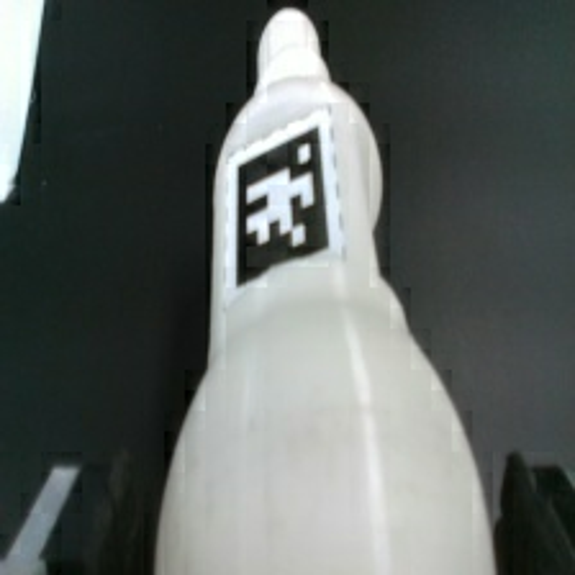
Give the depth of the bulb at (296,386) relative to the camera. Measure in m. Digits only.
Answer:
0.065
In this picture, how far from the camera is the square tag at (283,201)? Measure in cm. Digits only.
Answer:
8.8
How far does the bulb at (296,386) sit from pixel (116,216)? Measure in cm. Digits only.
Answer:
9.2
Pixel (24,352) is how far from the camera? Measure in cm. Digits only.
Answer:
11.9
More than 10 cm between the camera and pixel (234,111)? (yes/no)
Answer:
yes
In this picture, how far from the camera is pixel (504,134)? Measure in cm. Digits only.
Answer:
15.0
